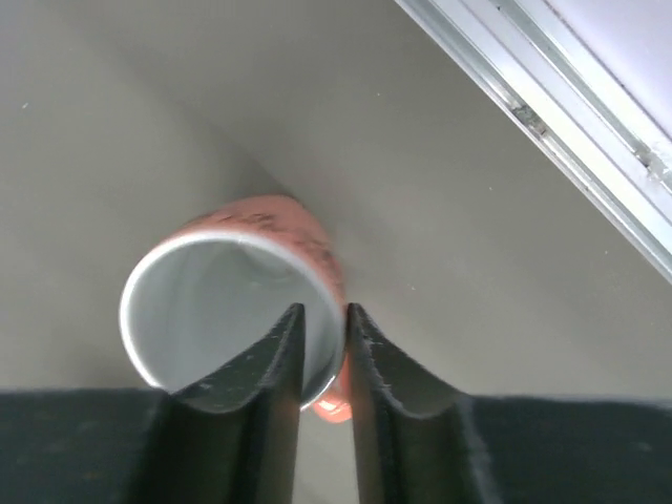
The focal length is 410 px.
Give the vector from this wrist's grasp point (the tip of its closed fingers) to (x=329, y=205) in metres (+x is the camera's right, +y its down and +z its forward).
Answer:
(0.000, -0.045, 0.054)

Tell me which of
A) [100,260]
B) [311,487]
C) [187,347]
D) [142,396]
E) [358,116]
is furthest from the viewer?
[311,487]

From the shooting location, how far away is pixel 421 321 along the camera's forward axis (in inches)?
8.49

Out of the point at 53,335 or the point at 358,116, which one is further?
the point at 53,335

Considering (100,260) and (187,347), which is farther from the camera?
(100,260)

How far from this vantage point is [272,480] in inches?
2.47

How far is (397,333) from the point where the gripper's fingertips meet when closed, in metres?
0.081

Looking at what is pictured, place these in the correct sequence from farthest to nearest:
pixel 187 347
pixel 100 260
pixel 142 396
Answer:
pixel 100 260 > pixel 187 347 > pixel 142 396

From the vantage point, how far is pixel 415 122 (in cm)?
19.1

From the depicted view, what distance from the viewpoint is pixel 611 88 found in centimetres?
18.5

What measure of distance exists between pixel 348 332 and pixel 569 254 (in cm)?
13.8

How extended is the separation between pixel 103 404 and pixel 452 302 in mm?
196

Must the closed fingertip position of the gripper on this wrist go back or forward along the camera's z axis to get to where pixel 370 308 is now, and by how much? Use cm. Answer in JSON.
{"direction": "forward", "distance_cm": 6.6}

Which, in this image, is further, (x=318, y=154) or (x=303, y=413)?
(x=303, y=413)

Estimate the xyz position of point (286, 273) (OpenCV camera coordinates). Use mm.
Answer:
(-24, 9, 200)

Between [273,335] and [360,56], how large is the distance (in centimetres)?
13.8

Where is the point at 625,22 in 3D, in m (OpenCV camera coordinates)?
(0.123, -0.099, 0.174)

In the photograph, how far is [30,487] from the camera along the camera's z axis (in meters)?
0.029

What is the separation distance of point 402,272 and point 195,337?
10.4 cm

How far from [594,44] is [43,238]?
0.938 ft

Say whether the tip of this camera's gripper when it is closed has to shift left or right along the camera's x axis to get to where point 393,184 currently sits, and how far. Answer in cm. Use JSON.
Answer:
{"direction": "right", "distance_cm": 3.1}

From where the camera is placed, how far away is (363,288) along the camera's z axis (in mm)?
212

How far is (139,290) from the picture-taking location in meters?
0.131

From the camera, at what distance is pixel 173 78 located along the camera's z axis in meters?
0.192

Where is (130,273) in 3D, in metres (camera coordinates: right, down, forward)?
(-0.109, 0.010, 0.218)

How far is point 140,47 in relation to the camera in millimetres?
190
